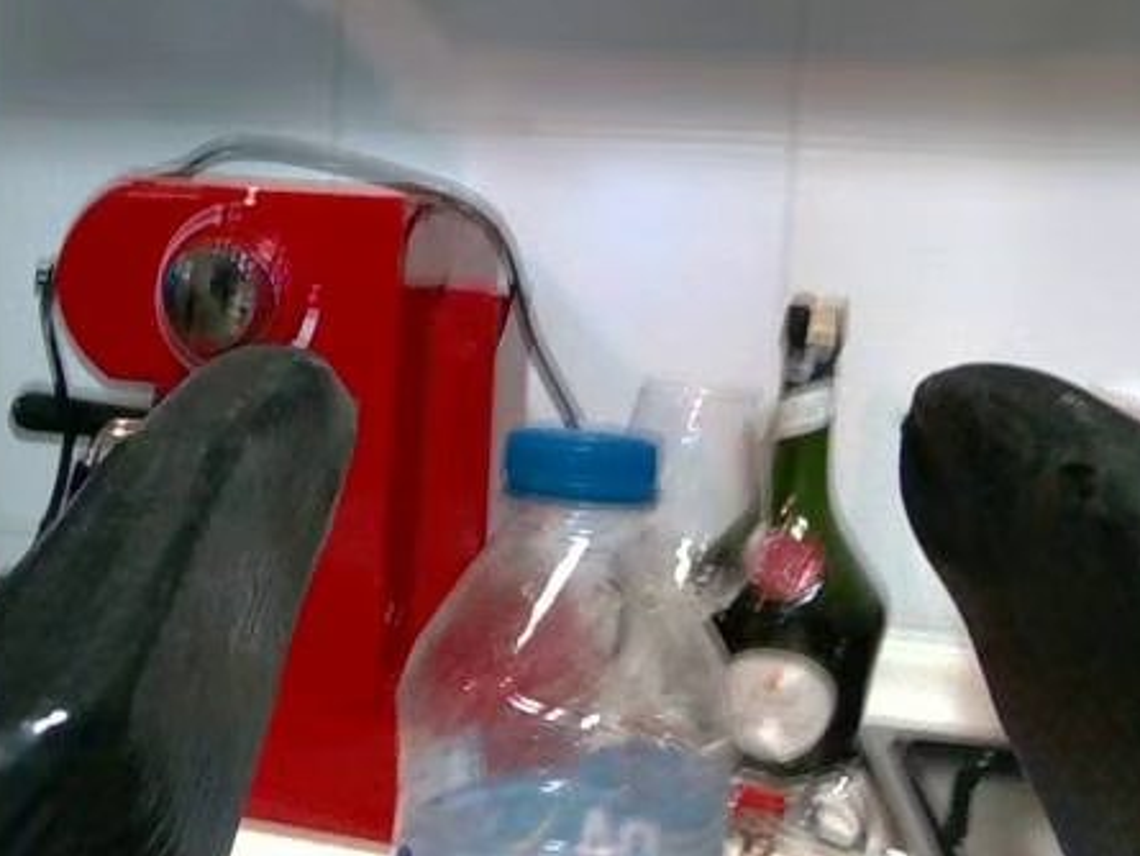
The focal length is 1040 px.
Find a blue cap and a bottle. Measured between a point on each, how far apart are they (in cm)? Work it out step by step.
Blue cap: at (552, 465), depth ~ 19.2 cm
Bottle: at (564, 683), depth ~ 18.5 cm
Offset in the image plane ~ 3.8 cm
Depth offset = 19.2 - 18.5 = 0.7 cm
Total distance = sqrt(offset in the image plane**2 + depth offset**2) = sqrt(3.8**2 + 0.7**2) = 3.9 cm
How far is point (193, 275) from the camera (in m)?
0.44
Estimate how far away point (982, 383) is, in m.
0.09
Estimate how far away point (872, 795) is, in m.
0.51
